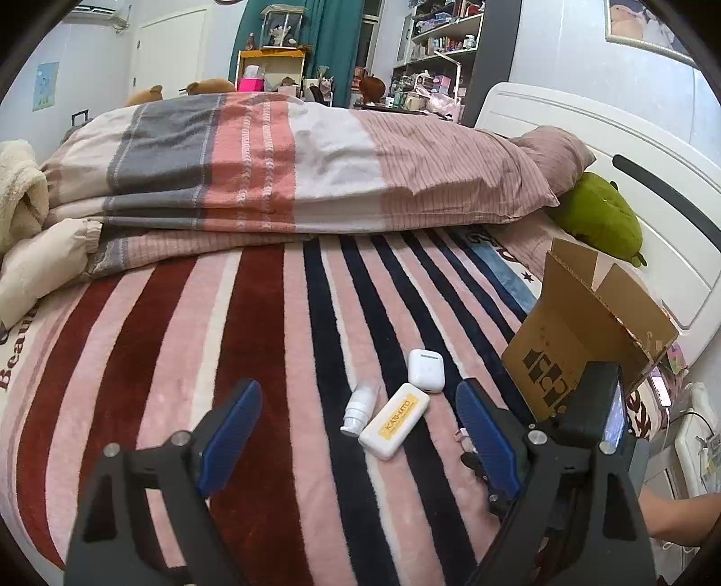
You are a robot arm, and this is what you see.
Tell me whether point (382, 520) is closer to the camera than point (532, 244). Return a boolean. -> True
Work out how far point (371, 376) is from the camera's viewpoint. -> In this image, the depth of point (371, 376) is roughly 29 cm.
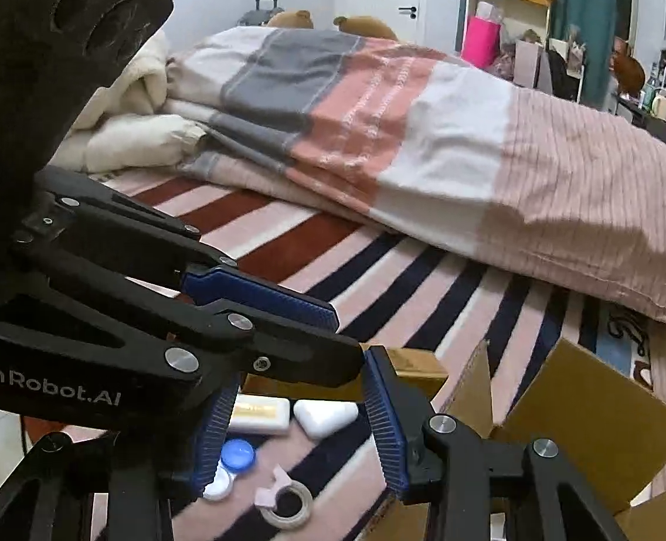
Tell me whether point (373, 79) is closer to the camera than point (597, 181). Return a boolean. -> False
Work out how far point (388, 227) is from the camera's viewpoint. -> In this image, the depth of point (388, 227) is roughly 56 cm.
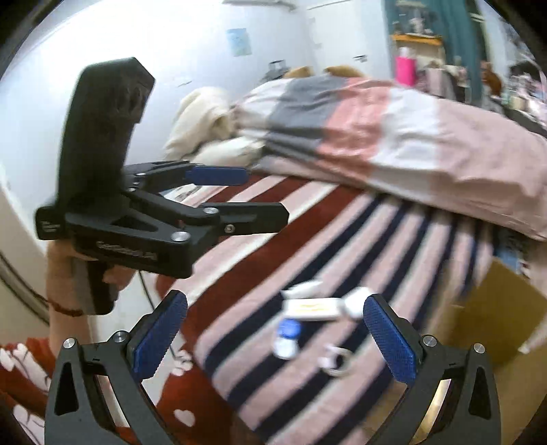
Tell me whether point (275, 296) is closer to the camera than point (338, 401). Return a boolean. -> False
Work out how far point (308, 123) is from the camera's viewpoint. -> In this image, the depth of point (308, 123) is roughly 54 cm.
